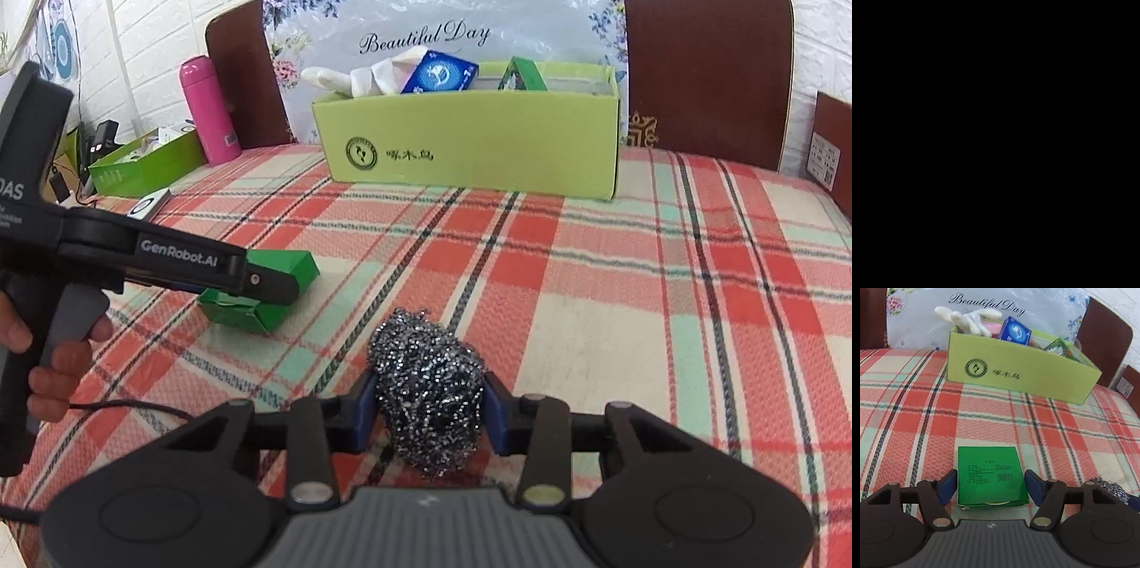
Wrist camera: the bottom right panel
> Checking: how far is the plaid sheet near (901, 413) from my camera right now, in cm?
20.5cm
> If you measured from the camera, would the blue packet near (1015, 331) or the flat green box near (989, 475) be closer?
the flat green box
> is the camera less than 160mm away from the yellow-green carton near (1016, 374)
nope
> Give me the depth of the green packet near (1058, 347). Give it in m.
0.277m
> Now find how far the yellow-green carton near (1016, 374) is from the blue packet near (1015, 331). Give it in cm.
8.8cm
